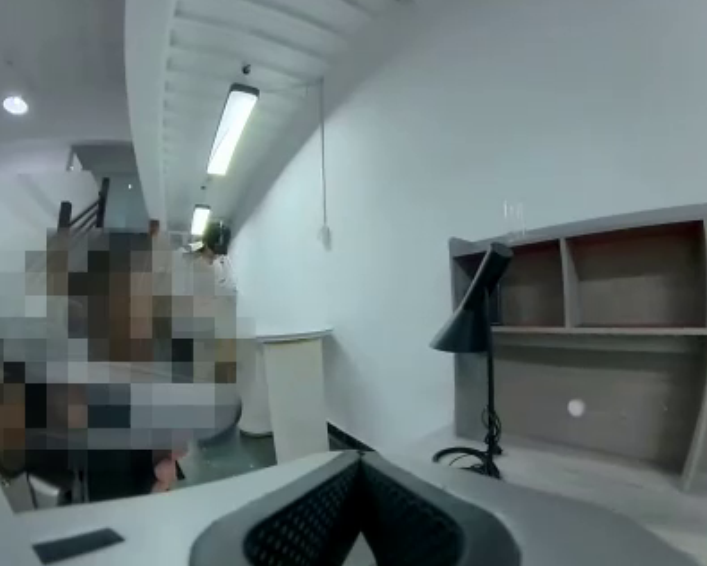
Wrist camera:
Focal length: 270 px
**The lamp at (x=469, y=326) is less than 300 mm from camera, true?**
No.

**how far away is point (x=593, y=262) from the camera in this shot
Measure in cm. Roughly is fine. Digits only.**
55

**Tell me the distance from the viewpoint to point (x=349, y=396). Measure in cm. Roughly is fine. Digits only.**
145

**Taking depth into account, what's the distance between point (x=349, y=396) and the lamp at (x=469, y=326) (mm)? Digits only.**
1091

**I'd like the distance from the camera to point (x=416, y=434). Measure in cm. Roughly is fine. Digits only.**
103

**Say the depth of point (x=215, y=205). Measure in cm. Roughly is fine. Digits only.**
376

